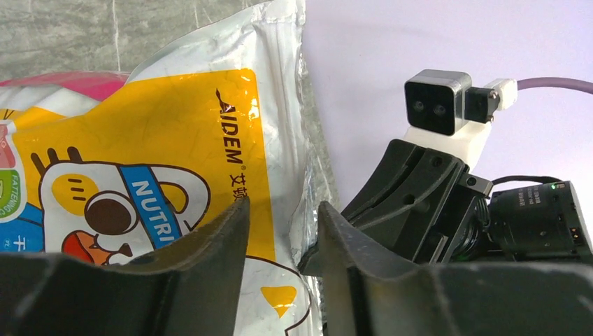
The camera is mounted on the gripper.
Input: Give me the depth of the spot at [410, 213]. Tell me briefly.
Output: Approximately 20.3 centimetres.
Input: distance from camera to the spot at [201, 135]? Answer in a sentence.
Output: I'd say 14.9 centimetres.
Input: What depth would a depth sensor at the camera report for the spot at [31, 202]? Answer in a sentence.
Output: It's about 15.7 centimetres away.
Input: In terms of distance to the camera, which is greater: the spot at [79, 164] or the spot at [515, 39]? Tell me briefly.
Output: The spot at [515, 39].
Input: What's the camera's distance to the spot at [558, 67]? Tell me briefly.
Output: Close to 43.6 centimetres.
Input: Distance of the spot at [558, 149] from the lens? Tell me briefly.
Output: Roughly 46.5 centimetres from the viewpoint.
